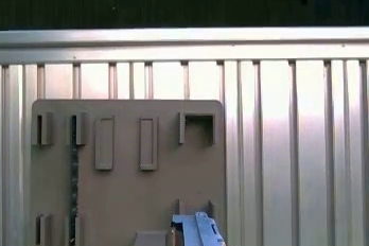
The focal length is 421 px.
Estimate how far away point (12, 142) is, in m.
0.46
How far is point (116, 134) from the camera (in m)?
0.45
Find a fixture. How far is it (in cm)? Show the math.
Location: (124, 190)
Opposite edges: (29, 202), (224, 202)
Apparent size = 224 - 29 = 195 px
Real size ~ 21.0 cm
Depth = focal length * real size / apparent size = 421 * 21.0 / 195 = 45.3 cm
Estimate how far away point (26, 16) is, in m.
1.28
